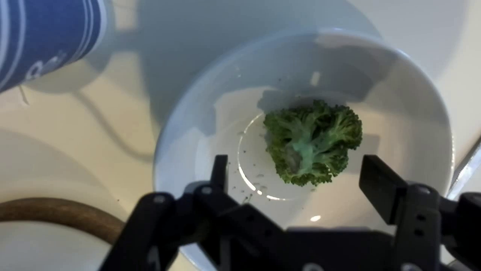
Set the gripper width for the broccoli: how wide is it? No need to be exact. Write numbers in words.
six centimetres
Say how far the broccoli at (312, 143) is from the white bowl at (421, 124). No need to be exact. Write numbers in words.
seven centimetres
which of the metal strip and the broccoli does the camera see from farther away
the metal strip
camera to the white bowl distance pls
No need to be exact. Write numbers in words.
seventeen centimetres
